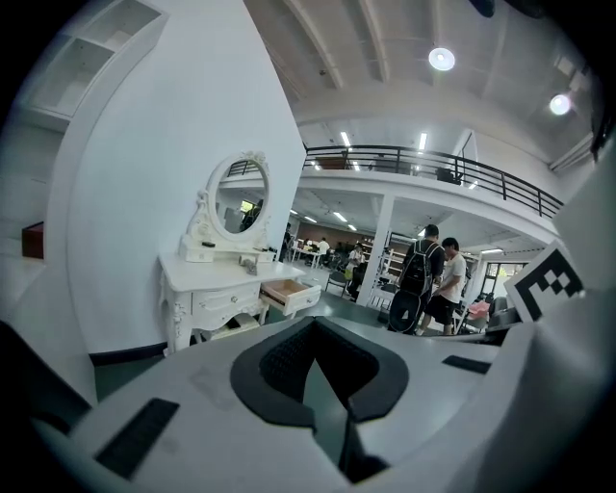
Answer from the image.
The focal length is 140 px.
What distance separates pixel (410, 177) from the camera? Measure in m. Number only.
2.378

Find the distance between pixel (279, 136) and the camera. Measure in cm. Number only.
111.2

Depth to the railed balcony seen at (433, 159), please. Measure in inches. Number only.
92.8

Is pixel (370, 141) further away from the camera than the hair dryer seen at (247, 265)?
yes

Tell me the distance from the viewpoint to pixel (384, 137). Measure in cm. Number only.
345.1

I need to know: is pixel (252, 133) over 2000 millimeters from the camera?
no

